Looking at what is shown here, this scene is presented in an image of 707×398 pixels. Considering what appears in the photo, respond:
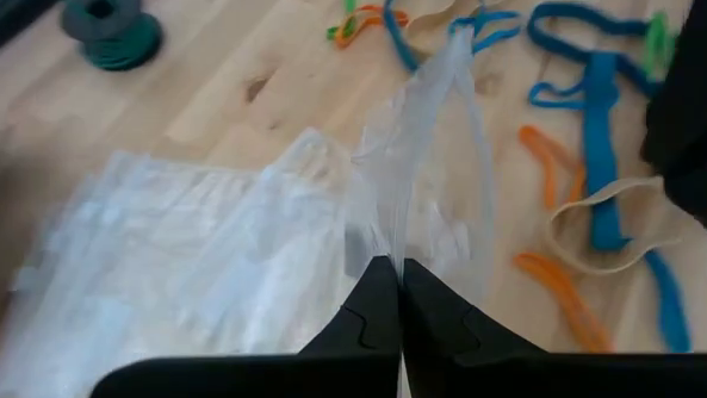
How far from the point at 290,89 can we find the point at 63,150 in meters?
0.178

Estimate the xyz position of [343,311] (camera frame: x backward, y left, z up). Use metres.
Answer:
(-0.071, 0.002, -0.021)

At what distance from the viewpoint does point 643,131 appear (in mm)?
296

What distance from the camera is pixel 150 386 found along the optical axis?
0.035m

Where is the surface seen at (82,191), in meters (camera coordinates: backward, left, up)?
(-0.279, 0.193, 0.005)

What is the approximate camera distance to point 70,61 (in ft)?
1.109

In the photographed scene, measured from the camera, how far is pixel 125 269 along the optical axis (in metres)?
0.252

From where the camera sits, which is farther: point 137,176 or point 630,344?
point 137,176

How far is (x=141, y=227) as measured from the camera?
265mm

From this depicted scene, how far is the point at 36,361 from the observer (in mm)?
228

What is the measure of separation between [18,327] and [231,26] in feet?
0.910

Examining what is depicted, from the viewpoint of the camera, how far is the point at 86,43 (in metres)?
0.305

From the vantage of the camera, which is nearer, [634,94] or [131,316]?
[131,316]

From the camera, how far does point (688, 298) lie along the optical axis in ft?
0.786

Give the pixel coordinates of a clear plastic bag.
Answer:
(427,169)

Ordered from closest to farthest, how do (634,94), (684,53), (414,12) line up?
(684,53), (634,94), (414,12)

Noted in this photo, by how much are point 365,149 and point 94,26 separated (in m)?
0.233

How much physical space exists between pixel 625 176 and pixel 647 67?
0.113 m
